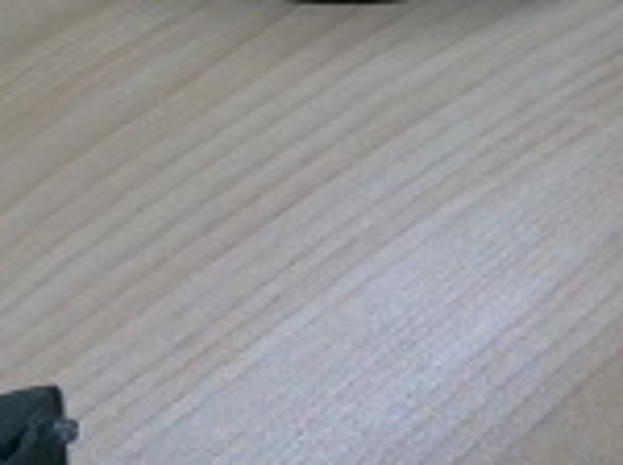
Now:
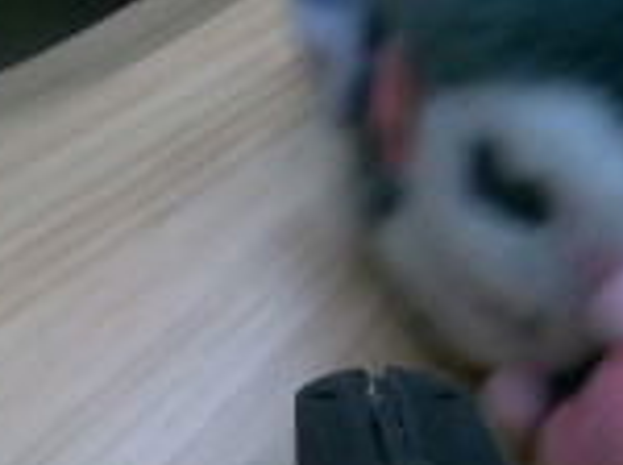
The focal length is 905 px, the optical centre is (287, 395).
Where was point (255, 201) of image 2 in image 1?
out of view
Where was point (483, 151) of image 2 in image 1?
out of view
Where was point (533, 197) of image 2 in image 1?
out of view
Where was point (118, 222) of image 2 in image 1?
out of view
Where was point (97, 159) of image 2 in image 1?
[612, 35]
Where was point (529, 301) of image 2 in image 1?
out of view
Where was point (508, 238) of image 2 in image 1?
out of view
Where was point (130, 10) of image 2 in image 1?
out of view
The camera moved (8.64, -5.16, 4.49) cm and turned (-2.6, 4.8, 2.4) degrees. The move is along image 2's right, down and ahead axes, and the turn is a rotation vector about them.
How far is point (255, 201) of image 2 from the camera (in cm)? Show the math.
In image 1: out of view, so can't triangulate
Depth by eye ≈ 15.5 cm
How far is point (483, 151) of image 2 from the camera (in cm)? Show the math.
In image 1: out of view, so can't triangulate
Depth by eye ≈ 9.5 cm
